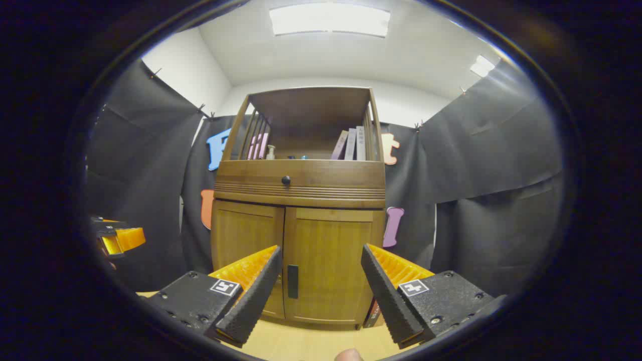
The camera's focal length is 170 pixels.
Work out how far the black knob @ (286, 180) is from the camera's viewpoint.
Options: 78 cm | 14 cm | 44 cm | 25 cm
44 cm
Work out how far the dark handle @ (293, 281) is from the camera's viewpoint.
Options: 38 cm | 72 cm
38 cm
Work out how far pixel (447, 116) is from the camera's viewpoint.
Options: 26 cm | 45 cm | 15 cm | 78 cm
78 cm
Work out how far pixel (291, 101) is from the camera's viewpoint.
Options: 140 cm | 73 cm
73 cm
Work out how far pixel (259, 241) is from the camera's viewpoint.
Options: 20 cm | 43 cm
43 cm
